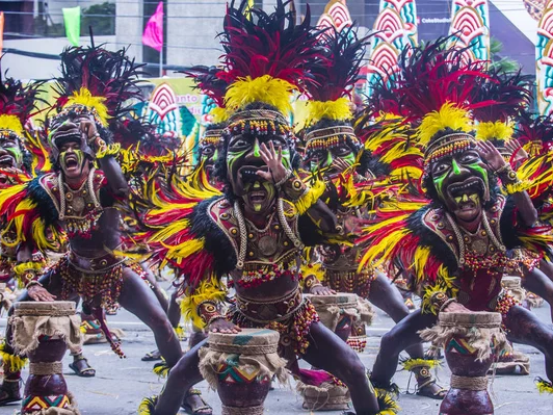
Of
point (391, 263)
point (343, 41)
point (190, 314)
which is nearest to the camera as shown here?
point (190, 314)

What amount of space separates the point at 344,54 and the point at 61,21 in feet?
126

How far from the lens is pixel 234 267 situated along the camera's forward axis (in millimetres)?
5543

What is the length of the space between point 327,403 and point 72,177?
8.35 ft

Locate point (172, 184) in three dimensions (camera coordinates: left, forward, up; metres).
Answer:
(0.65, 6.01, 0.14)

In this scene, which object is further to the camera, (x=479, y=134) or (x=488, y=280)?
(x=479, y=134)

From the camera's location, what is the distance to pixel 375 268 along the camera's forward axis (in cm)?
801

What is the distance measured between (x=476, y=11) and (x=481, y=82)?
43.0 ft

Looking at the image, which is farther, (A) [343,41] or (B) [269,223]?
(A) [343,41]

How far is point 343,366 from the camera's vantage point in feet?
17.4

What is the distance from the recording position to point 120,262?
697 centimetres

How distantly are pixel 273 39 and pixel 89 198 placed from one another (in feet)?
6.85

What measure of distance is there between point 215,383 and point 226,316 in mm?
661

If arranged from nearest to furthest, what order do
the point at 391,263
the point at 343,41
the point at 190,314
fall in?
1. the point at 190,314
2. the point at 391,263
3. the point at 343,41

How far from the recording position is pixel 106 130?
7144 mm

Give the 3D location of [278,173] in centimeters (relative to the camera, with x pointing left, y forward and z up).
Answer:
(-1, 532, 19)

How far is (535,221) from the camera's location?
240 inches

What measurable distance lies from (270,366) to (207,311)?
0.57 meters

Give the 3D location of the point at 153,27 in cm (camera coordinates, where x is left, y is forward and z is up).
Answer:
(386, 3010, 564)

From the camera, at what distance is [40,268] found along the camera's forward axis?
22.4 feet

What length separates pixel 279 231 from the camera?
548 centimetres

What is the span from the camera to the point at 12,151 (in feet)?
27.4

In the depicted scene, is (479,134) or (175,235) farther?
(479,134)
